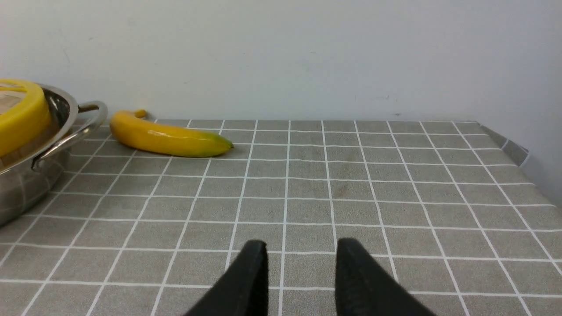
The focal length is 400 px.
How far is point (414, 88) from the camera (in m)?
0.573
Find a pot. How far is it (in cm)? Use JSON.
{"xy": [28, 179], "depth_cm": 37.5}
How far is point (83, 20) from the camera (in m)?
0.527
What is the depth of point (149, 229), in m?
0.387
